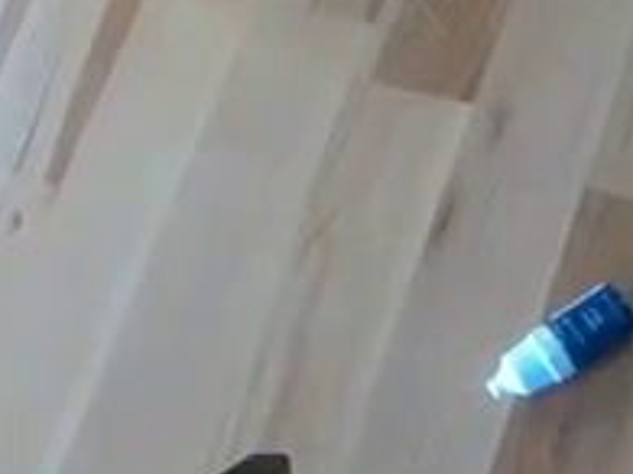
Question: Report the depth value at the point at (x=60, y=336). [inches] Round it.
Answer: roughly 15 inches

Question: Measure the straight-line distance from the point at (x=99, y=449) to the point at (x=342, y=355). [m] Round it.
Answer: roughly 0.09 meters

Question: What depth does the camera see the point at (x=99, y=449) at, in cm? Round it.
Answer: roughly 35 centimeters

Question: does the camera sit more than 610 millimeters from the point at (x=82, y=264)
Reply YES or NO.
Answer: NO

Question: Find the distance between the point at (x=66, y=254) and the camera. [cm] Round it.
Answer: roughly 38 centimeters

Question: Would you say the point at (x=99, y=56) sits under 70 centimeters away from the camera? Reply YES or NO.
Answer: YES

